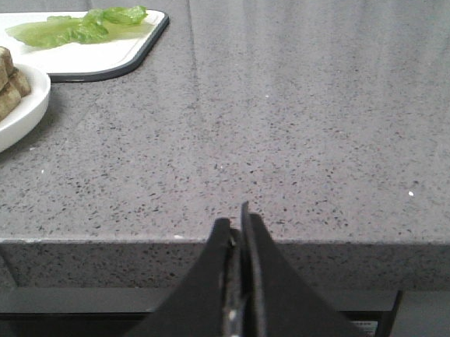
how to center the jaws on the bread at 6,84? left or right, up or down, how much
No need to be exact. 187 millimetres left and 4 millimetres up, then it's aligned.
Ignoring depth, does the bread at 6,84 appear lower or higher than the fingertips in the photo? The bread at 6,84 is higher in the photo.
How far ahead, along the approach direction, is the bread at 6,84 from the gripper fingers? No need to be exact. Roughly 210 millimetres ahead of the tips.
